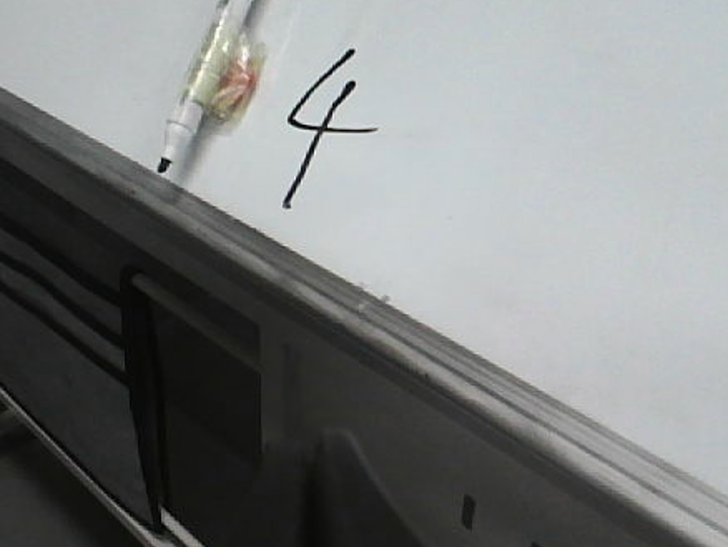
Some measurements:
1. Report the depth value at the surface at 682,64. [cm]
approx. 32.8 cm
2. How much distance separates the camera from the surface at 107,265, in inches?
approx. 22.3 in
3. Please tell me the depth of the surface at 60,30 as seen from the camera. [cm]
approx. 51.9 cm
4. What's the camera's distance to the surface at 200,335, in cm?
approx. 53.9 cm
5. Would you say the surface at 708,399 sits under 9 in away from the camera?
no
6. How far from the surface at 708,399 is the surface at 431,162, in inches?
approx. 5.8 in
